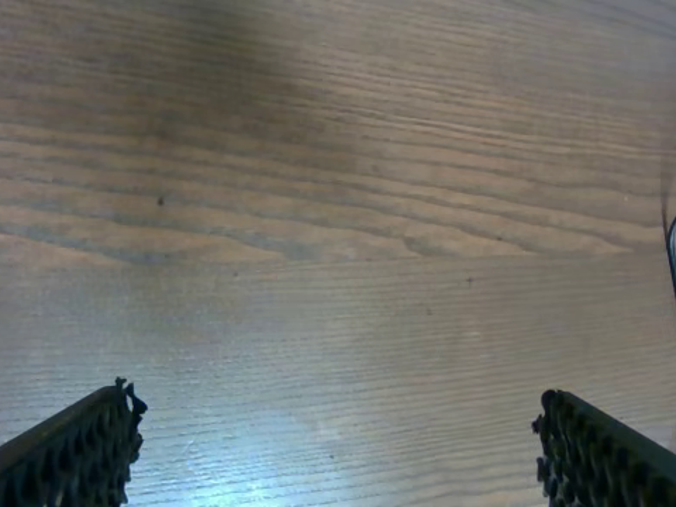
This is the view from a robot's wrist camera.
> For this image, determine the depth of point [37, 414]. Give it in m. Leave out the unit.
0.223
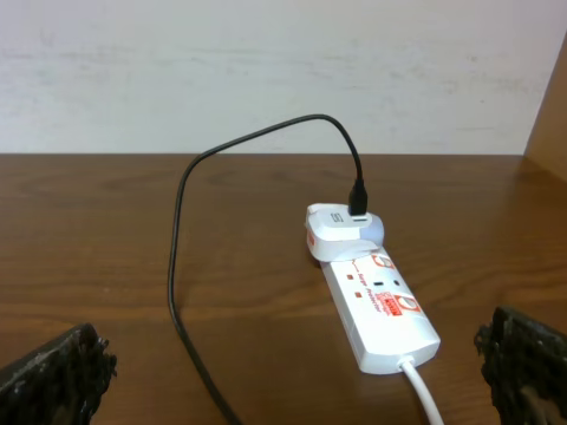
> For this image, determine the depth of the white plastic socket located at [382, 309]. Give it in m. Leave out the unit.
0.303
